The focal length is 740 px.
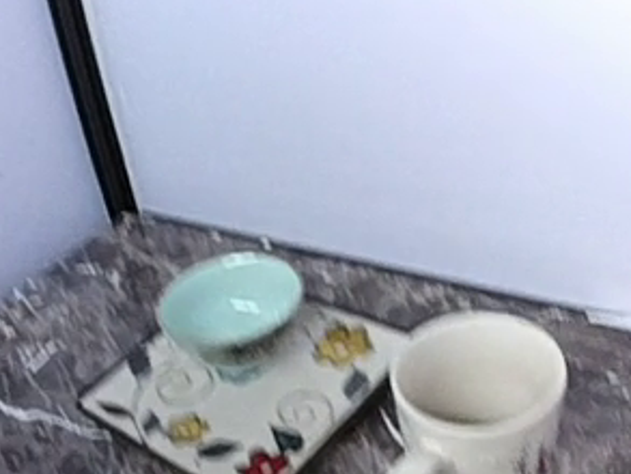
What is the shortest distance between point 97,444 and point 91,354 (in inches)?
5.06

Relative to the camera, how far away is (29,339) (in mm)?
699

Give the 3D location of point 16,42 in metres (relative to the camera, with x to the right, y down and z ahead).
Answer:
(-0.347, -0.226, 0.789)

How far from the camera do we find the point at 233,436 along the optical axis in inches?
21.10

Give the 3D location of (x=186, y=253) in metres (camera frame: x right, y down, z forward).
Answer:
(-0.141, 0.018, 0.801)

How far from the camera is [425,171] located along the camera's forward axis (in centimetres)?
67.5

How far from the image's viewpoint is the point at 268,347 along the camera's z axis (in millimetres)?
560

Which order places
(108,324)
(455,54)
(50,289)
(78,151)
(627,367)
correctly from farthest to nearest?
(78,151)
(50,289)
(108,324)
(455,54)
(627,367)

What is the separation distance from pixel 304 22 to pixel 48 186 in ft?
1.303

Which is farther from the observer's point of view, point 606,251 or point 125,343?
point 125,343

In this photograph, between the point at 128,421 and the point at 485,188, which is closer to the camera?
the point at 128,421

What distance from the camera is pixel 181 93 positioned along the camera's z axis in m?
0.803

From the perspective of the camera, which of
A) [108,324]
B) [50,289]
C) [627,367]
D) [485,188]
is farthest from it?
[50,289]

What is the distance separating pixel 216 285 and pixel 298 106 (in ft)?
0.673

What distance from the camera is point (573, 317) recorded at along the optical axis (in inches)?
23.93

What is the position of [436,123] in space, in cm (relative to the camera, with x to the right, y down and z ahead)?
(10.7, -10.0, 64.3)

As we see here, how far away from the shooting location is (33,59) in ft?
2.661

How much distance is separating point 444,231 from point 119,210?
0.453 m

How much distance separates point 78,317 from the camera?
2.369ft

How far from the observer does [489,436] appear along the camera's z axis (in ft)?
1.103

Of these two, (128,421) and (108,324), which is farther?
(108,324)

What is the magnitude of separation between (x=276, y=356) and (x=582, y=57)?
34.6 cm

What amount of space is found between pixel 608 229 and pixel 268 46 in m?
0.362
